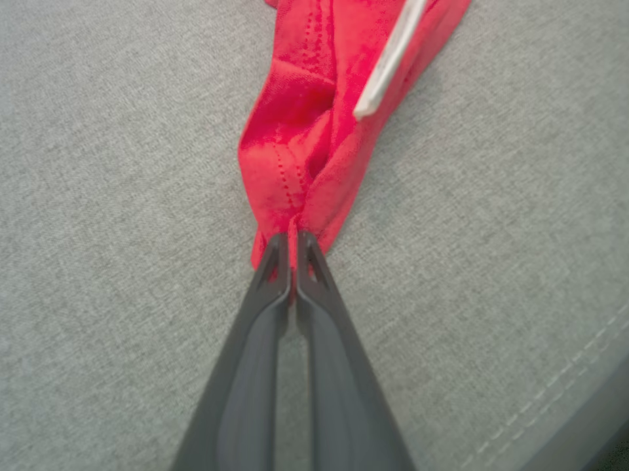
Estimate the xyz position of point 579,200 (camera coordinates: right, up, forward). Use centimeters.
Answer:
(9.5, 1.3, 12.0)

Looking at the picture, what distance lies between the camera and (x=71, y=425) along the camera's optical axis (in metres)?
0.088

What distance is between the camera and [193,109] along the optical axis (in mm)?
129

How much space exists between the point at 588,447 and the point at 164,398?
12.7cm

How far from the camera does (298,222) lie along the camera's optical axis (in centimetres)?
10.0

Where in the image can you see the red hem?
[296, 150]

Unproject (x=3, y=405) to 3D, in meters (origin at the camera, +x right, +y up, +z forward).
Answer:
(-0.098, -0.054, 0.088)

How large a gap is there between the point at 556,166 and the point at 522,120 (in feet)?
0.071

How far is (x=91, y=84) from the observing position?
5.45 inches

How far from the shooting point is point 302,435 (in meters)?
0.094

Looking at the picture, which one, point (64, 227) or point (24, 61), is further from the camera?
point (24, 61)

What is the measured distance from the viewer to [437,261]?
0.361ft

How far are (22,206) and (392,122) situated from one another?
150 mm

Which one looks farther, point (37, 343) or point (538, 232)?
point (538, 232)

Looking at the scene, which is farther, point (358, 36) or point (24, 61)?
point (24, 61)

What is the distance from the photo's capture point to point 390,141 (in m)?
0.123

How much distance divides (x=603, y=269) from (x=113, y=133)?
0.192 m

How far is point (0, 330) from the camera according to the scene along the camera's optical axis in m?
0.096
